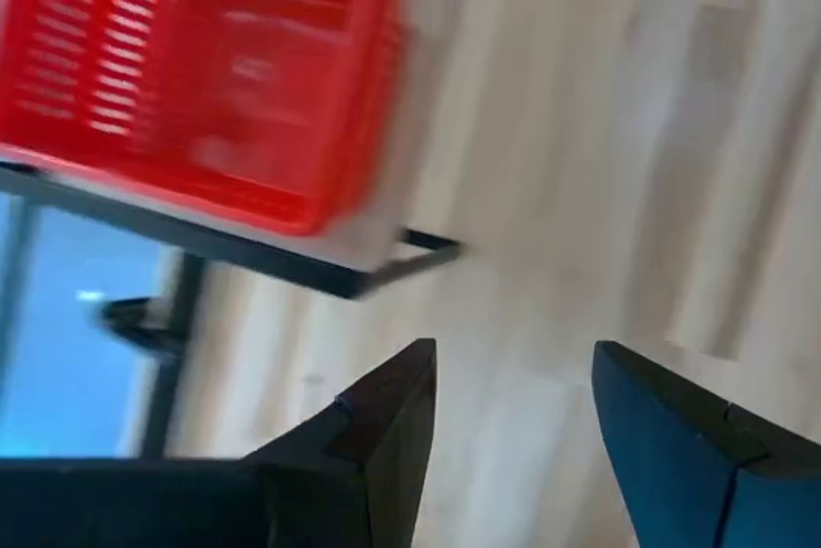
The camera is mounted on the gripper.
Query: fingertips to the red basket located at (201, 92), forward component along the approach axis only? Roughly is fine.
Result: Along the gripper's pointing direction, the red basket located at (201, 92) lies ahead of the fingertips by 157 mm.
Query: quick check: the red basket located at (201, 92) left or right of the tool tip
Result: With the gripper as reference, the red basket located at (201, 92) sits to the left.
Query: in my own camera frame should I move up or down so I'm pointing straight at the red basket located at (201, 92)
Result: Aiming the end effector at the red basket located at (201, 92) requires, in the camera image, a move up.
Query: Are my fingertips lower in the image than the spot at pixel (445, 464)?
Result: No.
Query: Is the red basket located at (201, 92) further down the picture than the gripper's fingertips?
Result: No.
